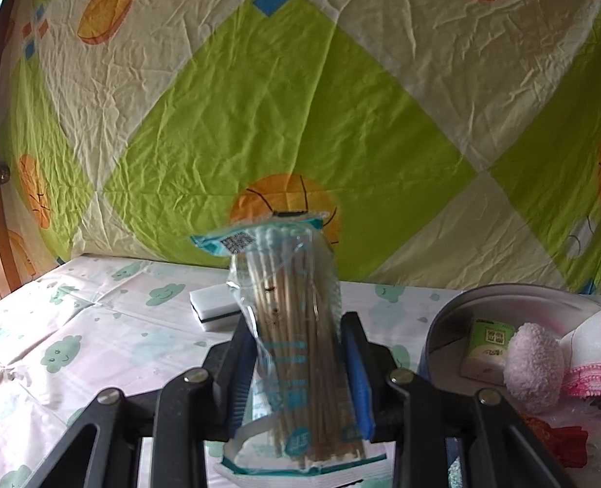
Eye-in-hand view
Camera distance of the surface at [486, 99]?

Maybe 27.1 centimeters.

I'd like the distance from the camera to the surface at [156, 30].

Estimated at 30.0 centimeters.

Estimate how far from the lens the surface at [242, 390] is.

The depth is 8.2 centimeters.

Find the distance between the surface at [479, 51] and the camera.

The depth is 24.9 centimeters.

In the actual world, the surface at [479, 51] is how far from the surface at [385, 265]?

They're about 31.0 centimeters apart.

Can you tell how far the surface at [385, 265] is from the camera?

39.6 centimeters or so.

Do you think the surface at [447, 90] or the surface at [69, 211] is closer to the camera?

Pretty sure it's the surface at [447, 90].

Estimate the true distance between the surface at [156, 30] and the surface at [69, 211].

Close to 36.0 centimeters.

